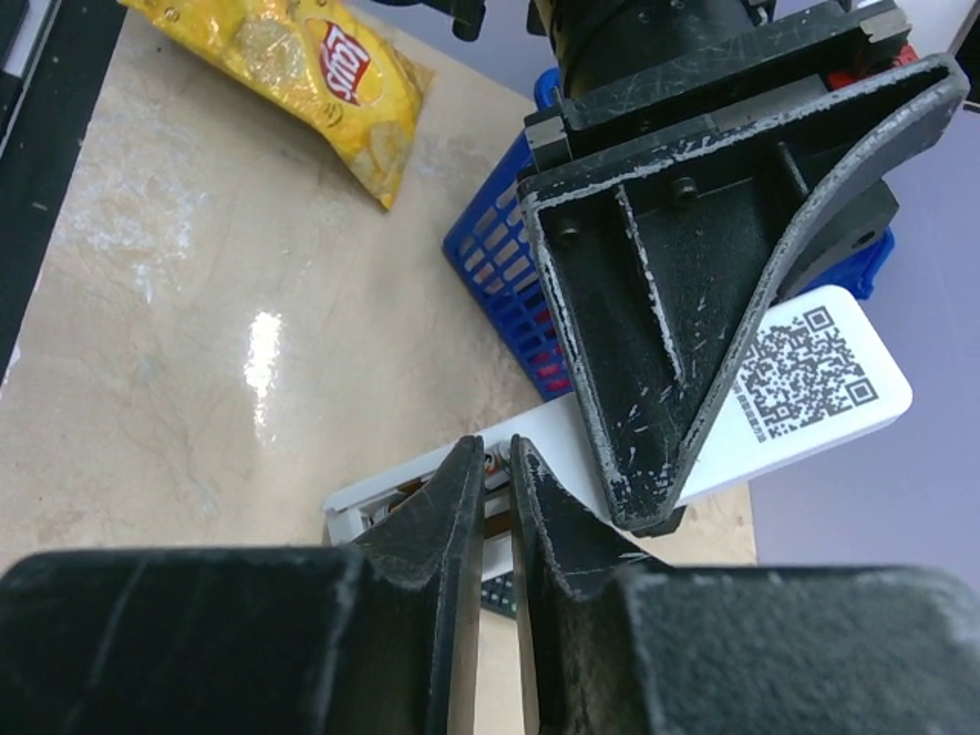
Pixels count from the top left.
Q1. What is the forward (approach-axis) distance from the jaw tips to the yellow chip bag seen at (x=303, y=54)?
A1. 0.395 m

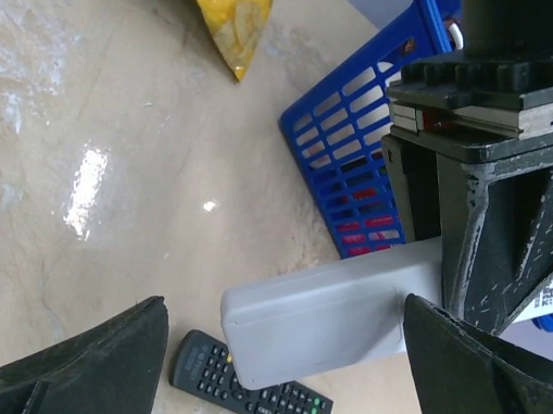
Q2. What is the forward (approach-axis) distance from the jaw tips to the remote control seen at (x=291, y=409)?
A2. 0.060 m

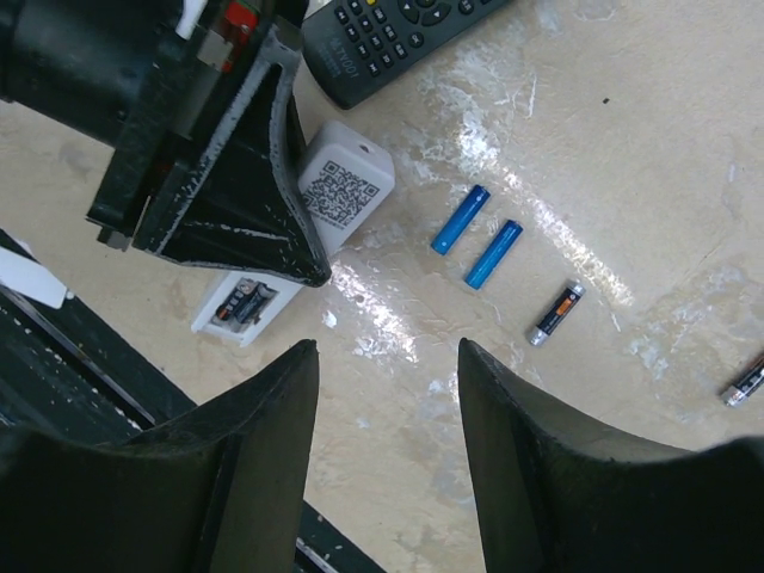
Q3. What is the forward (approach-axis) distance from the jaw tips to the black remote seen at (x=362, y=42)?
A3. 0.159 m

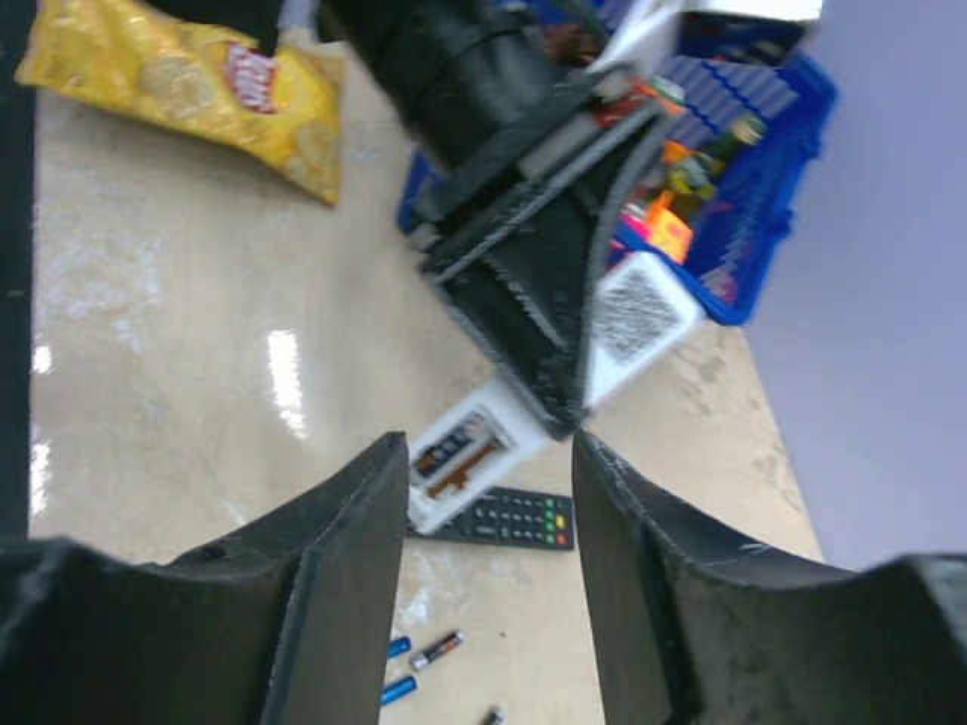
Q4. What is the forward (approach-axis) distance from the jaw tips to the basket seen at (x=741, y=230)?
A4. 0.334 m

